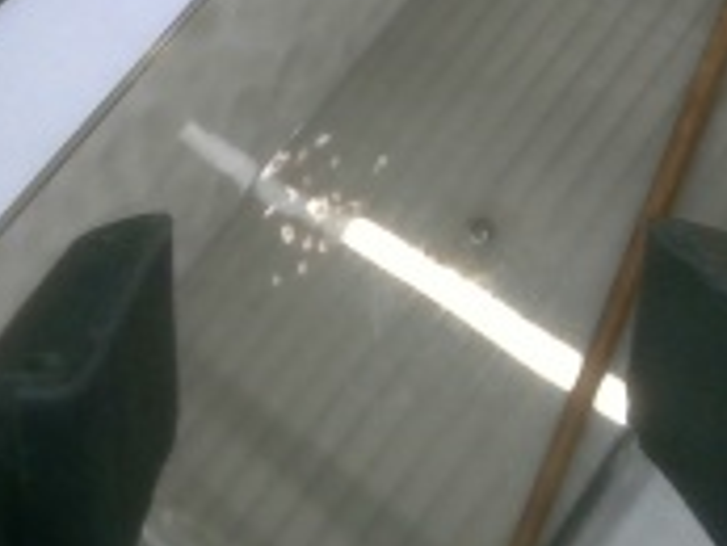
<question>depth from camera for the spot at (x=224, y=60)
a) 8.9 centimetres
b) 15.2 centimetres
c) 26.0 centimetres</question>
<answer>c</answer>
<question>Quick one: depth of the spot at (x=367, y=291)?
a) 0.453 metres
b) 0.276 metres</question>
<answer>b</answer>
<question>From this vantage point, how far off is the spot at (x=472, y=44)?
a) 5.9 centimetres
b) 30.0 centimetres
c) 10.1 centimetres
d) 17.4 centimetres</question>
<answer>b</answer>
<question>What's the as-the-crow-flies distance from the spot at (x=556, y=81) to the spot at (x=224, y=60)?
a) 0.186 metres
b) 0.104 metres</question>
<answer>b</answer>
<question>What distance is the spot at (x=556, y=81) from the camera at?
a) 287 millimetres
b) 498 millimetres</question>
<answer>a</answer>
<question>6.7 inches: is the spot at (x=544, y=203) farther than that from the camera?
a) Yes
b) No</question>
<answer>a</answer>
